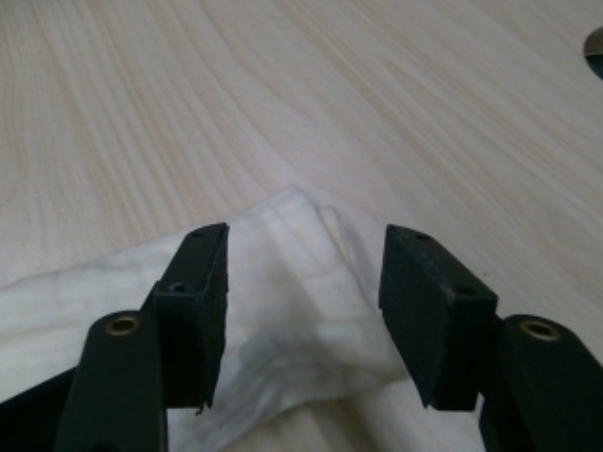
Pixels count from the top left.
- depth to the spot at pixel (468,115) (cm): 17.7
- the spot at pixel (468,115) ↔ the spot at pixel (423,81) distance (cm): 2.5
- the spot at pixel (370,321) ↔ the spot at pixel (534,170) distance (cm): 9.4
